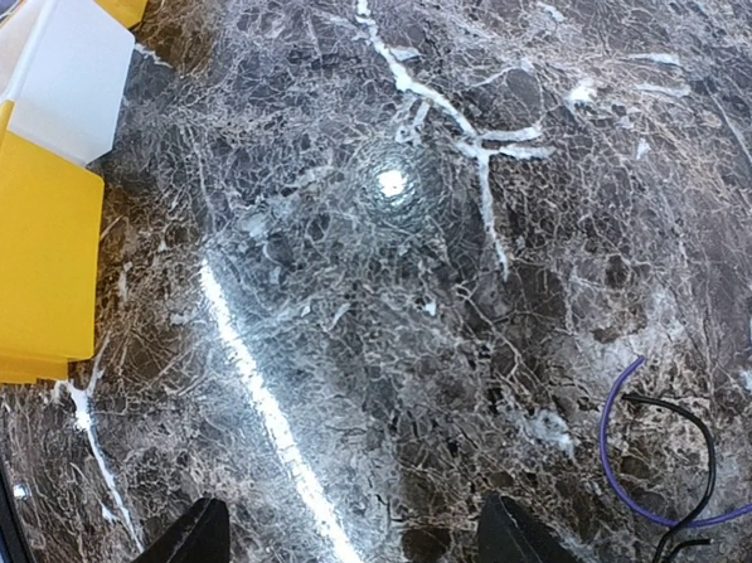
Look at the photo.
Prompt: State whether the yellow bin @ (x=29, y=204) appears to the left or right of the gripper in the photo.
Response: left

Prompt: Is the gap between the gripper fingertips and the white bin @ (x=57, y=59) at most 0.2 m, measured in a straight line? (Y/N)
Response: N

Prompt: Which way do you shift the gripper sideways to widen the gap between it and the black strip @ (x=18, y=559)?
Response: right

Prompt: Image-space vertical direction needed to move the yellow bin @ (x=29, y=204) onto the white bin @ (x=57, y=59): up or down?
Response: up

